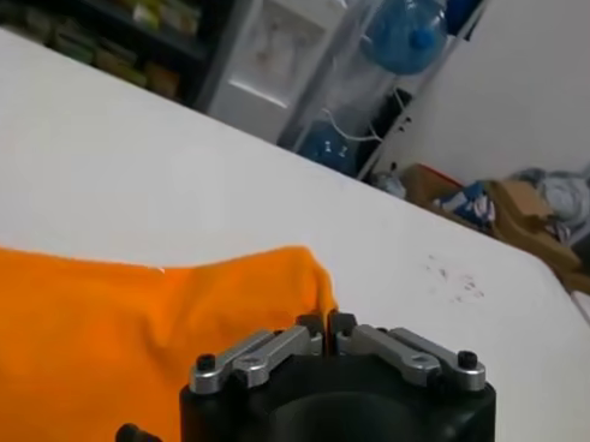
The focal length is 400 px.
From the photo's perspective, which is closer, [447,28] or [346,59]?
[447,28]

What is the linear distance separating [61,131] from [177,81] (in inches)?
59.10

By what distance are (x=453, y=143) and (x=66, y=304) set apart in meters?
2.150

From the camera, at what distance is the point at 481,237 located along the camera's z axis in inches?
27.76

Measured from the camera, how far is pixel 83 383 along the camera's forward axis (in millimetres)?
258

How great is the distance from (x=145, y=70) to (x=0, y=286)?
5.480ft

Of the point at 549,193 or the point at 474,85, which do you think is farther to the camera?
the point at 549,193

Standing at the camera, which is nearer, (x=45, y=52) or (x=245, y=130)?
(x=45, y=52)

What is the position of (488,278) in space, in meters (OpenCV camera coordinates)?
(0.304, 0.090, 0.609)

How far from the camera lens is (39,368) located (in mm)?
255

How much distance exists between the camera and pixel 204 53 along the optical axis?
153.8 cm

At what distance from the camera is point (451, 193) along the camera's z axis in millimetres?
2217

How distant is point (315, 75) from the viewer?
1824mm

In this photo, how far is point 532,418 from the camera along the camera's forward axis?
1.394 feet

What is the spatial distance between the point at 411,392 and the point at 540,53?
7.129ft

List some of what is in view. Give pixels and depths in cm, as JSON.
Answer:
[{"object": "T-shirt", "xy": [63, 326], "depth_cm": 27.3}]

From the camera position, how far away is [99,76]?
48.8cm

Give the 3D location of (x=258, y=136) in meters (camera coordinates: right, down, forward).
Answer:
(-0.149, -0.351, 1.650)
